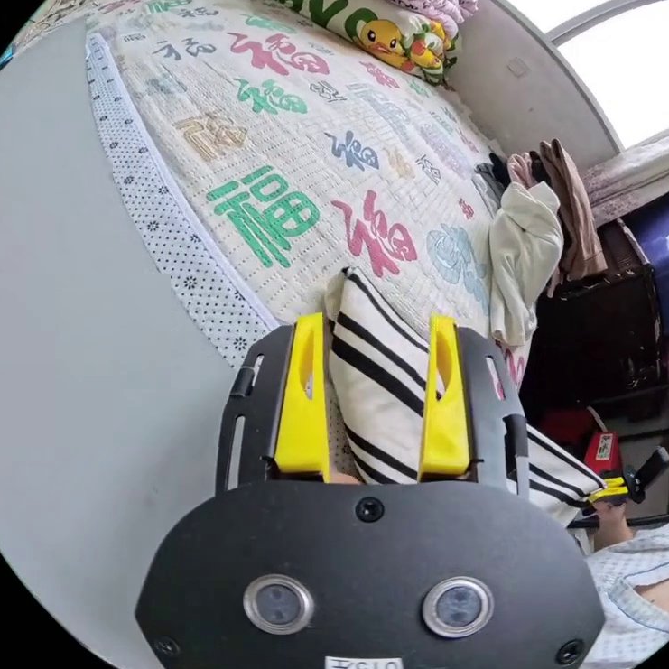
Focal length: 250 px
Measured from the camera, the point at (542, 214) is 12.8in away.
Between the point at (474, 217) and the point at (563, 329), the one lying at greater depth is the point at (563, 329).
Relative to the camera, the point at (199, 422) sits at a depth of 6.0in.
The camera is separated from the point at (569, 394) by 28.6in.
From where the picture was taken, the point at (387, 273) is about 10.7in away.
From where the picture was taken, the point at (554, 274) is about 18.4in away.
